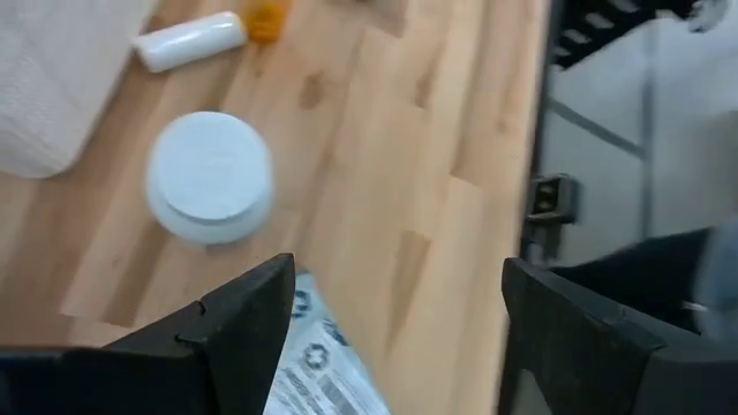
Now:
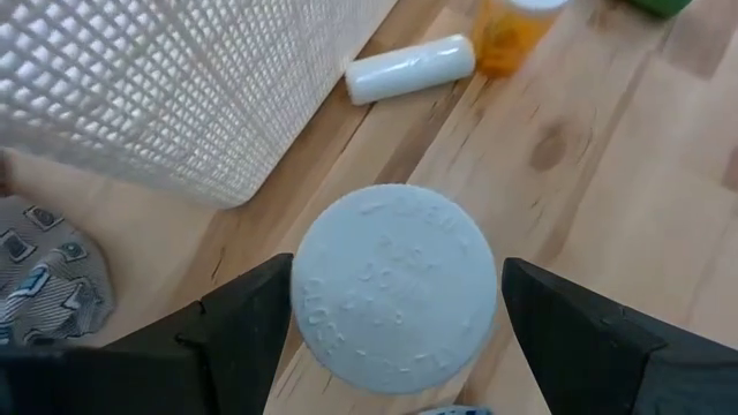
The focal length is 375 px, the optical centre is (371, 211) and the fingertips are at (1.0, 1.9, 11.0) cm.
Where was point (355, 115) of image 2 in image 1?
[155, 82]
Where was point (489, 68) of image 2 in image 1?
[259, 37]
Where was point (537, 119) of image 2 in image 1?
[301, 72]
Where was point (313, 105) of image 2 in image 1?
[111, 74]
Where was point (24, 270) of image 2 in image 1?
out of view
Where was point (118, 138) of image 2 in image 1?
out of view
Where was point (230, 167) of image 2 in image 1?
[41, 120]
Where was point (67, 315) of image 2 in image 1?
out of view
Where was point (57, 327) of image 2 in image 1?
out of view
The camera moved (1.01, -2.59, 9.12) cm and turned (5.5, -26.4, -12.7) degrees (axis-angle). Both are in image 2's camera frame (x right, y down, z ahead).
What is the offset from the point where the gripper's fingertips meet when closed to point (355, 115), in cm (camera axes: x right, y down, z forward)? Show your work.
Match in image 1: (155, 82)
Lens distortion: small, but there's too little parallax to triangulate reliably
Depth: about 24.0 cm
Right of the camera = (x - centre x) * depth / focal length = (355 - 371) * 24.0 / 375 = -1.0 cm
Down from the camera = (y - centre y) * depth / focal length = (115 - 211) * 24.0 / 375 = -6.1 cm
Offset = (right, down, depth) - fingertips = (-1.0, -6.1, 24.0) - (1.0, 1.9, 11.0) = (-2.0, -8.0, 13.0) cm
Would closing now pinch that exact spot? no
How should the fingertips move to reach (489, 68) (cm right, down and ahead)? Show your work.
Match in image 1: (259, 37)
Lens distortion: small, but there's too little parallax to triangulate reliably
Depth: about 23.9 cm
Right of the camera = (x - centre x) * depth / focal length = (489 - 371) * 23.9 / 375 = 7.5 cm
Down from the camera = (y - centre y) * depth / focal length = (68 - 211) * 23.9 / 375 = -9.1 cm
Offset = (right, down, depth) - fingertips = (7.5, -9.1, 23.9) - (1.0, 1.9, 11.0) = (6.5, -11.0, 12.9) cm
Would closing now pinch that exact spot? no
